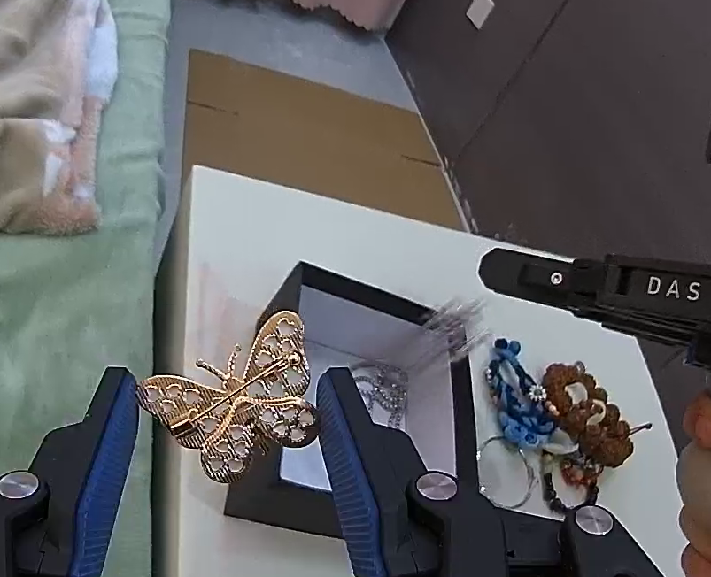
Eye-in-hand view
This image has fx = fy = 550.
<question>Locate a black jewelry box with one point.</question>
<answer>(265, 498)</answer>
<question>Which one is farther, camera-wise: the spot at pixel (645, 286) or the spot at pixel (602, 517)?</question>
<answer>the spot at pixel (645, 286)</answer>
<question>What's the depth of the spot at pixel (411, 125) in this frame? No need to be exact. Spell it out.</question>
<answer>one thousand four hundred eighty-four millimetres</answer>
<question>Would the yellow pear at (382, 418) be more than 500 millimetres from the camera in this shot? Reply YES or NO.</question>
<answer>can't see any yellow pear</answer>
